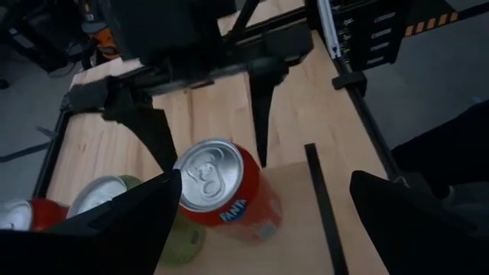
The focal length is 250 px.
If you're looking at the orange can @ 225,190 in the image and want to look at the dark strip @ 321,199 next, which way do you shift your gaze, right or left?
Right.
If the arm drove the camera straight at either of the orange can @ 225,190 or the dark strip @ 321,199 at the same speed, which would leave more time to stop before impact?
The dark strip.
A stop to keep the dark strip @ 321,199 from being shoved away by the gripper should go on which side of the dark strip @ 321,199, left or right, in the camera's view?
Right.
If the two were slid sideways, each keeping its distance from the camera, until they overlapped in the picture, which of the dark strip @ 321,199 or the orange can @ 225,190 would be on top?
The orange can.
